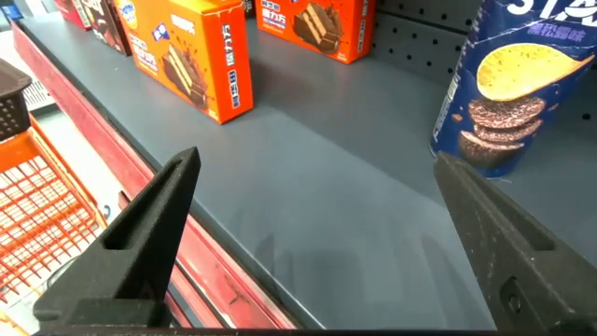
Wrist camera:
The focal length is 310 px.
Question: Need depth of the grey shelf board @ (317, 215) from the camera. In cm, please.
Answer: 22.1 cm or so.

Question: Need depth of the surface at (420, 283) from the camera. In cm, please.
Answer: 18.8 cm or so.

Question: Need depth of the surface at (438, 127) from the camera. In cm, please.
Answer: 26.0 cm or so.

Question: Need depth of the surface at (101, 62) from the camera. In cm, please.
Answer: 37.4 cm or so.

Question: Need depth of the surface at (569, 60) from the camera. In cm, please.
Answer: 17.8 cm or so.

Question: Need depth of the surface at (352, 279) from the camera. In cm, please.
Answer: 19.1 cm or so.

